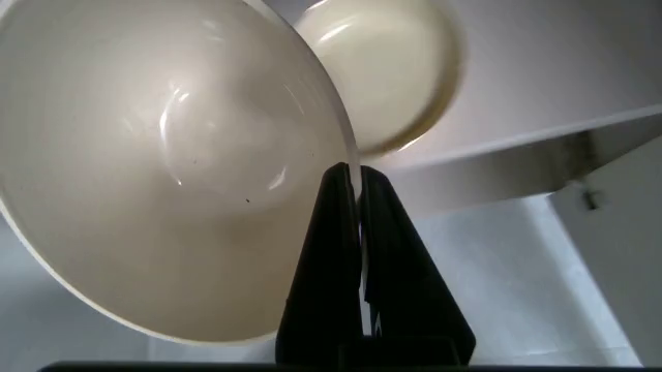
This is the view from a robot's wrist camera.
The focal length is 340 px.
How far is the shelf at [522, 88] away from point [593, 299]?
501 mm
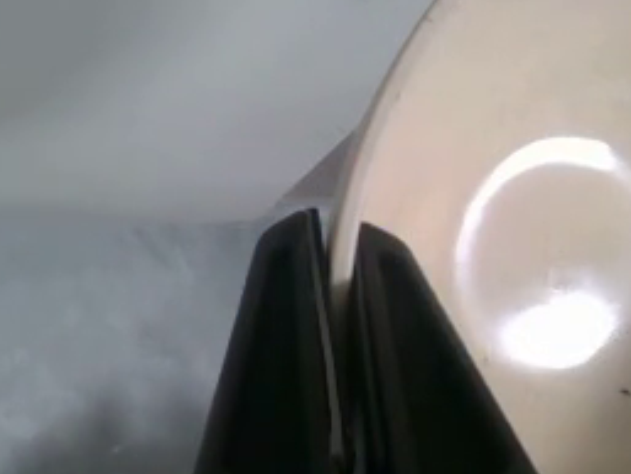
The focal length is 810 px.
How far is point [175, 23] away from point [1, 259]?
481 mm
